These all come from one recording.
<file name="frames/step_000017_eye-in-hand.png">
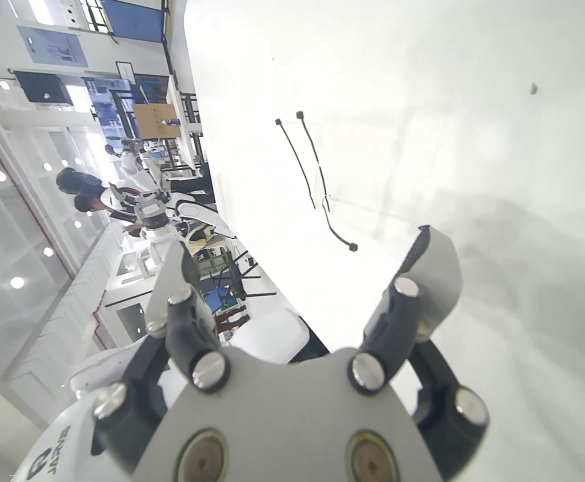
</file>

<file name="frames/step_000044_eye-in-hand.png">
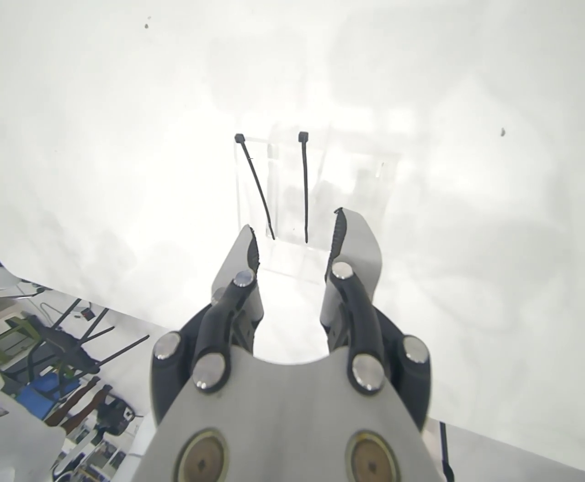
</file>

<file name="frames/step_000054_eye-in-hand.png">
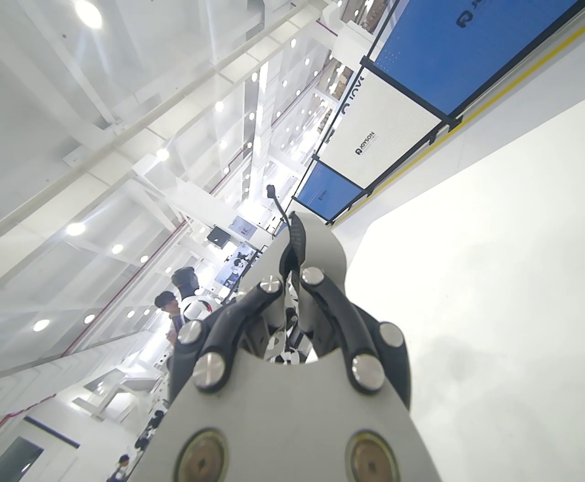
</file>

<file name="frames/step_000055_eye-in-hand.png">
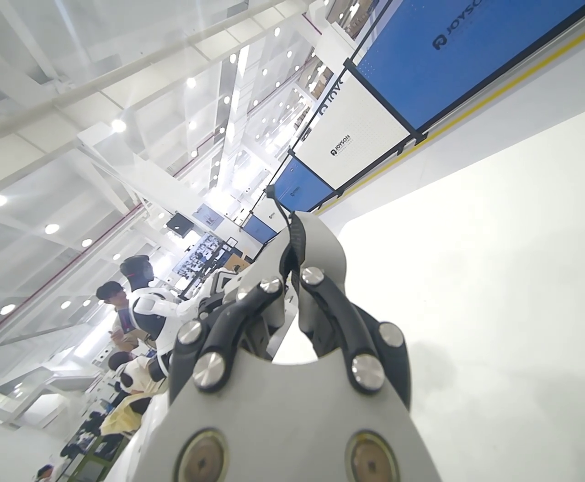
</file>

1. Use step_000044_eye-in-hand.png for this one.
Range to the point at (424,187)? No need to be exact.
14 cm.
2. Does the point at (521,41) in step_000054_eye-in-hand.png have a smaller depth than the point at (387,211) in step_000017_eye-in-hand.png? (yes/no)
No.
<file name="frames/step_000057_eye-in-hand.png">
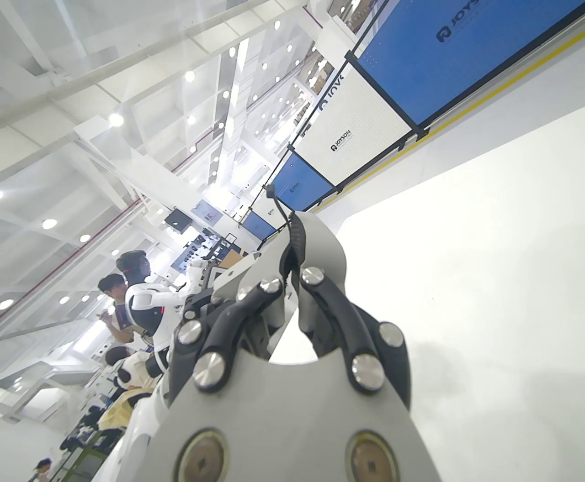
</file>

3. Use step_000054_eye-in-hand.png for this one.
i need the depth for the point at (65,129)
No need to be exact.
378 cm.
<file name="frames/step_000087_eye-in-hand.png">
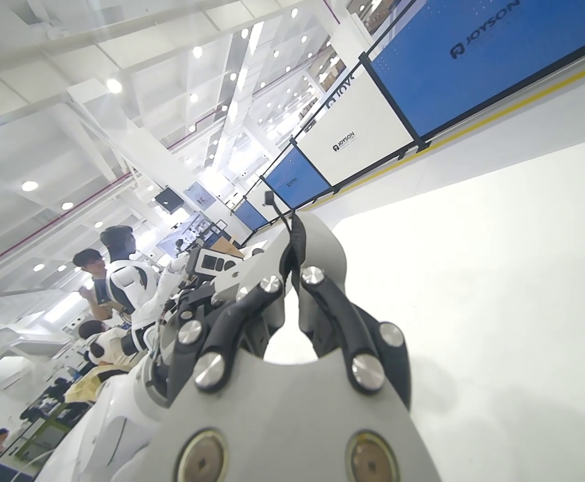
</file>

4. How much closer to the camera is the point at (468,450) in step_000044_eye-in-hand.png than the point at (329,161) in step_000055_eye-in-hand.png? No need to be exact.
161 cm.
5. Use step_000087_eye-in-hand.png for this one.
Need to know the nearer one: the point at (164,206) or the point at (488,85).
The point at (488,85).
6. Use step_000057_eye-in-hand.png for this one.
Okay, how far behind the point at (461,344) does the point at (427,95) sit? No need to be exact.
169 cm.
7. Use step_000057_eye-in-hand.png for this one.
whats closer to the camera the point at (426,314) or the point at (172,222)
The point at (426,314).
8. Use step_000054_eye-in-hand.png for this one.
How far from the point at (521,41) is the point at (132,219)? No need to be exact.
785 cm.
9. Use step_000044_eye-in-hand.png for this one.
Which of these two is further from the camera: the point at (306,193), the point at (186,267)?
The point at (186,267).
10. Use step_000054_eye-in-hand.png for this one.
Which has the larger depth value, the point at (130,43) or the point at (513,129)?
The point at (130,43).
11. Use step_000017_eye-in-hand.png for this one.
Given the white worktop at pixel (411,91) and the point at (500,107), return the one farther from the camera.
The white worktop at pixel (411,91).
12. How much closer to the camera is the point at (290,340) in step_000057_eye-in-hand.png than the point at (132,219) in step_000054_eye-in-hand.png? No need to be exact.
538 cm.
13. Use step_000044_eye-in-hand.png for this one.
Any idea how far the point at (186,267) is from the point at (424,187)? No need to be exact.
26 cm.
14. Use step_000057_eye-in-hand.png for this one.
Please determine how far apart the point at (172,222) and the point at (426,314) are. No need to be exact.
564 cm.
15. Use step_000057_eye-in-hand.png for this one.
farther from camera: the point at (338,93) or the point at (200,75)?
The point at (200,75).
